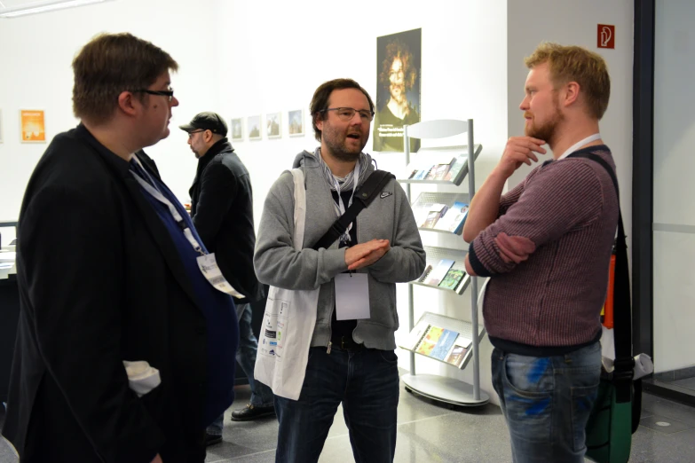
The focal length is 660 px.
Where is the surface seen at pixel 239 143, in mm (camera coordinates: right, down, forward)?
(-1413, -1152, 8570)

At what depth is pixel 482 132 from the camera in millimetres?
4254

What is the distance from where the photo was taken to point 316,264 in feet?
6.41

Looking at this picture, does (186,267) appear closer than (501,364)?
Yes

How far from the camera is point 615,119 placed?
434 centimetres

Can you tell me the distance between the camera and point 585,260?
1632mm

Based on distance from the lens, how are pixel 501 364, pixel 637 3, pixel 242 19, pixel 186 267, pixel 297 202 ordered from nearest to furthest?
pixel 186 267
pixel 501 364
pixel 297 202
pixel 637 3
pixel 242 19

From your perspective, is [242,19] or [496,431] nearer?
[496,431]

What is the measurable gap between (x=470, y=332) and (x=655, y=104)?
1.96 metres

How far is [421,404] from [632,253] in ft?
5.72

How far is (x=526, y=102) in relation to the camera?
1775 mm

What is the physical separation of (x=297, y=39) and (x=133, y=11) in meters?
3.17

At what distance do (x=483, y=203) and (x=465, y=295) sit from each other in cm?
266

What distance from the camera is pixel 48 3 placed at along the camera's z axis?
6.85m

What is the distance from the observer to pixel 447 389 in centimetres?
433

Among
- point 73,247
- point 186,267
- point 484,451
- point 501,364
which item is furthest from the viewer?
point 484,451

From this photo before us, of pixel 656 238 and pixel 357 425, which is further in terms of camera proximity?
pixel 656 238

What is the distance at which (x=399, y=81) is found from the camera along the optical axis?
5.01 m

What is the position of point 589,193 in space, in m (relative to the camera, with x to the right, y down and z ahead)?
(0.59, -0.09, 1.60)

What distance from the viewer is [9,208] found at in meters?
8.07

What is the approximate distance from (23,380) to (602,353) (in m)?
1.45

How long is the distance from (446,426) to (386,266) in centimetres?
213

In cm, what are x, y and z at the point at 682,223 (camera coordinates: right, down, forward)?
(220, -5, 431)
